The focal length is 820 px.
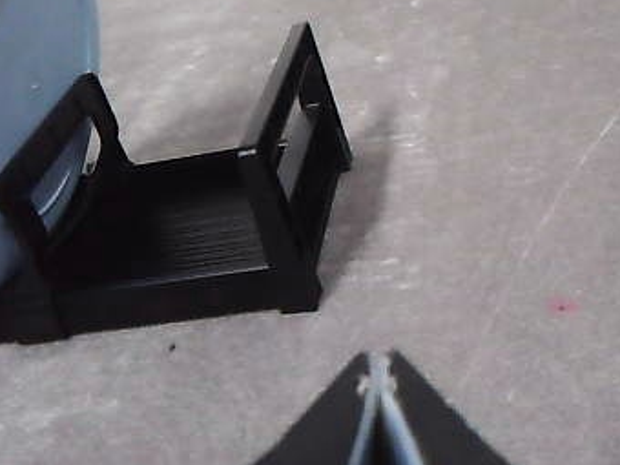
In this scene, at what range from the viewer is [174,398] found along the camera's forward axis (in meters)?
0.324

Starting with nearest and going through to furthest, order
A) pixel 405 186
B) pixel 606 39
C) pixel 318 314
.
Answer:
1. pixel 318 314
2. pixel 405 186
3. pixel 606 39

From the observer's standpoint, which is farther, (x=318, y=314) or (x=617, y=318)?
(x=318, y=314)

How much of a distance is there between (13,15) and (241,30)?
31.7 cm

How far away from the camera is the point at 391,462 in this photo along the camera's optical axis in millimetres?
108

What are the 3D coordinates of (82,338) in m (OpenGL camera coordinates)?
(-0.099, -0.046, -0.373)

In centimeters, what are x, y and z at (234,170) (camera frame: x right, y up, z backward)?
(-3.9, 3.3, -43.4)

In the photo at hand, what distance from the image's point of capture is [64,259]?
39.0 centimetres

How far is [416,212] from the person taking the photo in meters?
0.373

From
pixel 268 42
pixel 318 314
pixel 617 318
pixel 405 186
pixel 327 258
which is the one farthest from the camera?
pixel 268 42

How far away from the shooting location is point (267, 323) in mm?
343

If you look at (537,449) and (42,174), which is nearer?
(537,449)

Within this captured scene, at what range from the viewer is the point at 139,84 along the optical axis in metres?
0.602

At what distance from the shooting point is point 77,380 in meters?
0.351

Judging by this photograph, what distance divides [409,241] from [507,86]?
136mm

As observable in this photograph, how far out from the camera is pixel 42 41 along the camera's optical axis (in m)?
0.365

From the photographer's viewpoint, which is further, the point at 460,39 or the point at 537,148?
the point at 460,39

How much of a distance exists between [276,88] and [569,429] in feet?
0.577

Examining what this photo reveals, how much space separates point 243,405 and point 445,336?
0.260 feet

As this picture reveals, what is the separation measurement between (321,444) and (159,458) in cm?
21.8

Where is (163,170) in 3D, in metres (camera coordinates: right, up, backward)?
(-0.078, 0.033, -0.445)

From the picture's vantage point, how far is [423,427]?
0.101 metres

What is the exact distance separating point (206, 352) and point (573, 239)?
0.510 feet
